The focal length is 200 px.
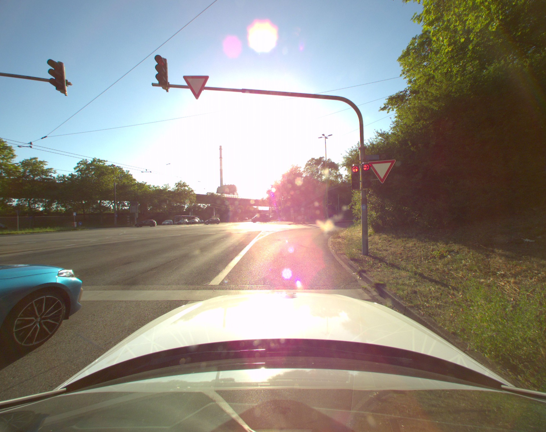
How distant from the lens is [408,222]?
9.57 m

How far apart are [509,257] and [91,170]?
7351 cm

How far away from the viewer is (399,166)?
8.16 metres

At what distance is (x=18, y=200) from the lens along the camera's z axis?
158 ft

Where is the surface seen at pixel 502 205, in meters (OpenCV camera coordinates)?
(6.74, -0.28, 6.09)

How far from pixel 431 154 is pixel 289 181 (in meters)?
71.1

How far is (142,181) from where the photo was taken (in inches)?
2534

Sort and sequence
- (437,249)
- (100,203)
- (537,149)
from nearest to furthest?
(437,249)
(537,149)
(100,203)

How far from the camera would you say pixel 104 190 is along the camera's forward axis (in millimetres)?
54162

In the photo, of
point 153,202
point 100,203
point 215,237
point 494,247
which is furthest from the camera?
point 153,202

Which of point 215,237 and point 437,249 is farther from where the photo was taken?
point 215,237

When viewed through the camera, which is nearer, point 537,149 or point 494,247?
point 494,247

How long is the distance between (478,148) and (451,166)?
81 centimetres

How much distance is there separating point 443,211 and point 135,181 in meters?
85.2

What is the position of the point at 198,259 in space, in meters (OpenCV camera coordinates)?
(-2.88, 1.60, 7.48)

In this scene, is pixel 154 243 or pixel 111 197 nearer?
pixel 154 243

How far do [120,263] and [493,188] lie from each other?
1224 centimetres

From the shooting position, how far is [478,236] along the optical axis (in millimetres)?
5459

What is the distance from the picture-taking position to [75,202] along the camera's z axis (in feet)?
178

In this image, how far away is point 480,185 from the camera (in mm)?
6044

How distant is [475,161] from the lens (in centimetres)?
678

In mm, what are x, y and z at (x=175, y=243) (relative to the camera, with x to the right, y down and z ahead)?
(-5937, 1663, 12011)

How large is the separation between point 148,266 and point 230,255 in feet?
8.89
